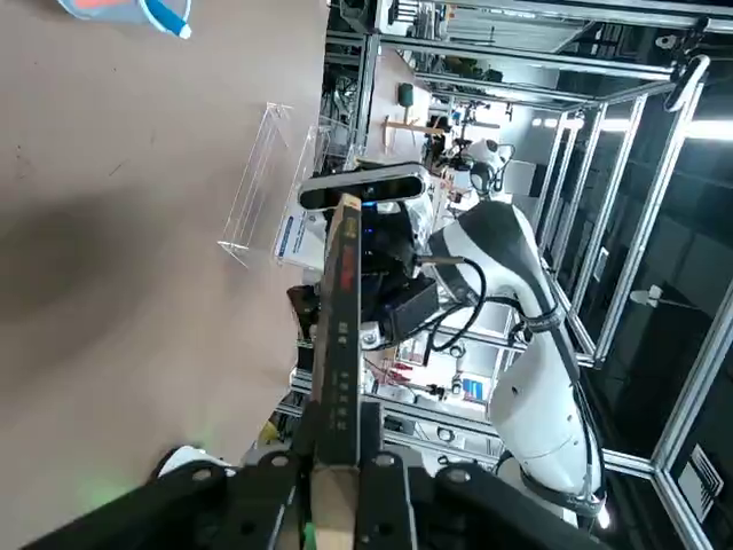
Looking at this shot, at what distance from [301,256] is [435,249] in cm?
42.2

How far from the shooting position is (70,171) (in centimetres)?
48.3

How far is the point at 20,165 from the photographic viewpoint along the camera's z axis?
0.43m

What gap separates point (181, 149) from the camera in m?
0.67

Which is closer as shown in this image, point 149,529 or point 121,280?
point 149,529

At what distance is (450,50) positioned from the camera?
163.8cm

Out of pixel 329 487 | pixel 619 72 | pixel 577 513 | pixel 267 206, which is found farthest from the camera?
pixel 619 72

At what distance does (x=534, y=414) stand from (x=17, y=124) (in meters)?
0.64

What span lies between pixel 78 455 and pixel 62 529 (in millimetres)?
618

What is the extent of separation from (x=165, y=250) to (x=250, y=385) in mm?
551

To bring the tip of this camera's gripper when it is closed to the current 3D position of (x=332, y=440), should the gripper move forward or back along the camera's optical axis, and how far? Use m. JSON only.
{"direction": "back", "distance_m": 0.035}

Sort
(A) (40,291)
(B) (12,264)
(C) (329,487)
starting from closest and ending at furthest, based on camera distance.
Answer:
(C) (329,487), (B) (12,264), (A) (40,291)

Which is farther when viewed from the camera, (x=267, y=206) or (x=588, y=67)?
(x=588, y=67)

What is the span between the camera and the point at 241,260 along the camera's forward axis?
3.079 ft

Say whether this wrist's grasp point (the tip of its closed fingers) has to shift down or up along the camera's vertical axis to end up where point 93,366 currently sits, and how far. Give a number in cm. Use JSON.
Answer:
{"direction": "down", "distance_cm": 6.0}

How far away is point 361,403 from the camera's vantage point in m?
0.14

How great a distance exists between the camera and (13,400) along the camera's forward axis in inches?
18.48

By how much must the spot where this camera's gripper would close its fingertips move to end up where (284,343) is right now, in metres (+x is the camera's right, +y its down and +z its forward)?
(-0.244, 0.135, 1.182)

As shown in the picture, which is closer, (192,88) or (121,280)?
(121,280)

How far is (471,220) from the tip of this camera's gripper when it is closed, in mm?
400

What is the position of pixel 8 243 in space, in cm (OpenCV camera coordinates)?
(-35.3, -3.7, 43.2)

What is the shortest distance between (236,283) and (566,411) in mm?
673

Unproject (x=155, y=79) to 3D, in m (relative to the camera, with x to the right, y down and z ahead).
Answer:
(-0.281, -0.266, 0.581)

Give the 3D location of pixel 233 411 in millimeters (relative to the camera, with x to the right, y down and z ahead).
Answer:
(-323, 311, 1057)

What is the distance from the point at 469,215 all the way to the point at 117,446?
1.976 ft

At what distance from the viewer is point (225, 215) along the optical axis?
32.91 inches

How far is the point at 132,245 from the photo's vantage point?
0.60 meters
